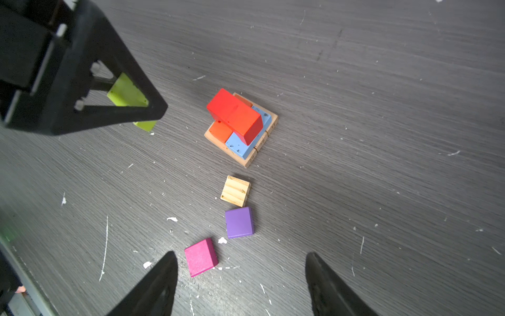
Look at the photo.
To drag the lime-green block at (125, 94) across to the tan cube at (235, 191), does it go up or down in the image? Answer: down
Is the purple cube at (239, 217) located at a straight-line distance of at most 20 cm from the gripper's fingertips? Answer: yep
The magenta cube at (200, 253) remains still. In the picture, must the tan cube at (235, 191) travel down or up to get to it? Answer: down
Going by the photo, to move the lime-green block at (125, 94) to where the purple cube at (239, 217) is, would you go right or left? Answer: right
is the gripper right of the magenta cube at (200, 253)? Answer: yep
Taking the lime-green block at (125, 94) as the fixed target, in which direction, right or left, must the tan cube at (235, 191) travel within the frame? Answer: left
